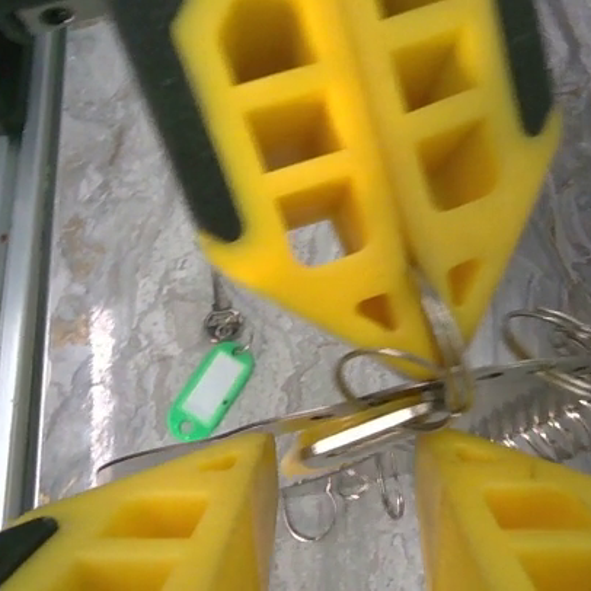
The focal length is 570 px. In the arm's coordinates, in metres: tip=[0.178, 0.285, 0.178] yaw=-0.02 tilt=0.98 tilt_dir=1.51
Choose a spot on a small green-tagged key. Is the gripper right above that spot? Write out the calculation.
Small green-tagged key: pixel (220, 376)
Spot straight below the gripper: (347, 457)
Gap right in the picture ≈ -0.047 m
Gap up in the picture ≈ 0.063 m
Picture right, in the arm's axes = (cos(yaw), sin(yaw)) = (cos(-0.02), sin(-0.02)) = (1.000, -0.020)
Picture up, in the arm's axes = (-sin(yaw), cos(yaw)) = (0.020, 1.000)
Move = gap right · picture right + gap up · picture up = -0.047 · (1.000, -0.020) + 0.063 · (0.020, 1.000) = (-0.046, 0.064) m
New position = tip + move = (0.178, 0.285) + (-0.046, 0.064) = (0.132, 0.349) m
Length of the move = √((-0.046)² + 0.064²) = 0.079 m
Lined up (within 0.02 m)? 0.079 ≥ 0.02, so no
